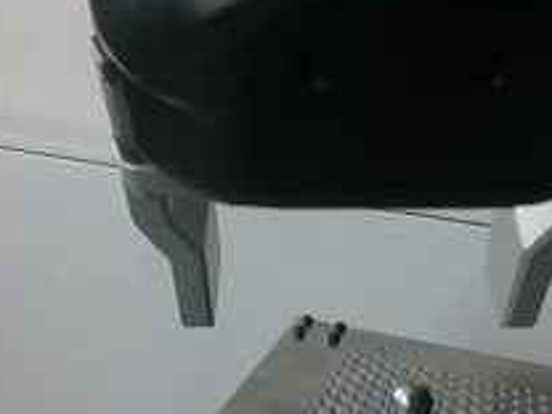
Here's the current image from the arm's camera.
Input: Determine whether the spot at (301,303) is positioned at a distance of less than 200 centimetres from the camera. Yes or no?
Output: Yes
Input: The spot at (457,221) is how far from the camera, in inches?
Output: I'd estimate 44.0 inches.
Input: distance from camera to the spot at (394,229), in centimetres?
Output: The camera is 114.6 centimetres from the spot at (394,229).
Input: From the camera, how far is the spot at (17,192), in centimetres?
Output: I'd say 130.6 centimetres.
